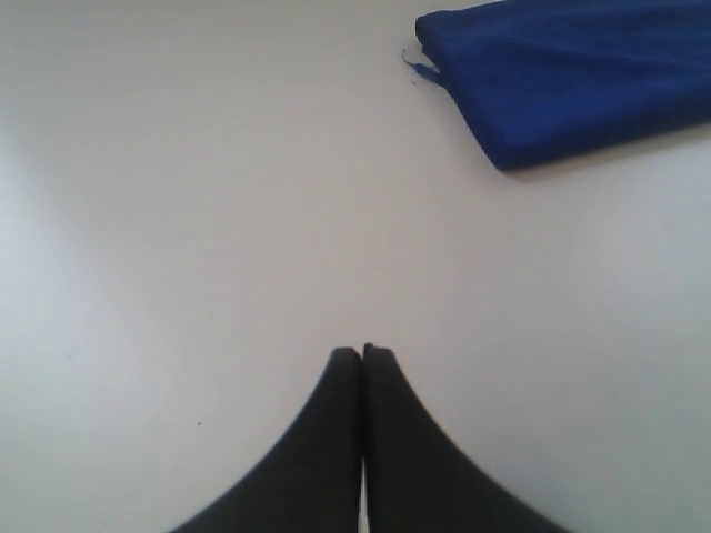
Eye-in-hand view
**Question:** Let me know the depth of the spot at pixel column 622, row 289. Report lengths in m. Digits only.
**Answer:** 0.26

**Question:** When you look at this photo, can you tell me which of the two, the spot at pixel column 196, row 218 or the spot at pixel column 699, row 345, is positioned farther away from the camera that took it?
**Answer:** spot at pixel column 196, row 218

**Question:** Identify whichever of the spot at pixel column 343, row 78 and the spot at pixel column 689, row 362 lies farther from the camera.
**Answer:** spot at pixel column 343, row 78

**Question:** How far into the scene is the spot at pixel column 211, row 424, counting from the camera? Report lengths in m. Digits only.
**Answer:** 0.24

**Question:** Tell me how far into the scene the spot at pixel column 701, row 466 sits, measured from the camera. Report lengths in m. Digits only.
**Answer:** 0.20

